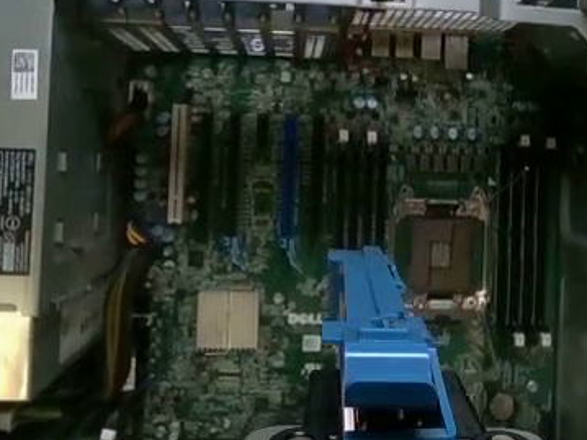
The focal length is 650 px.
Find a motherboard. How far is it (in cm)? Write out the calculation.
Pixel: (275, 162)
Endpoints: (133, 240), (553, 236)
Size in pixels = sqrt((553 - 133)**2 + (240 - 236)**2) = 420 px
Actual size ~ 30.9 cm
Distance = focal length * actual size / size in pixels = 650 * 30.9 / 420 = 47.8 cm
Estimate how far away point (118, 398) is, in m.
0.415
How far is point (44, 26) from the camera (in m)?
0.329
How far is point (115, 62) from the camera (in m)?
0.444
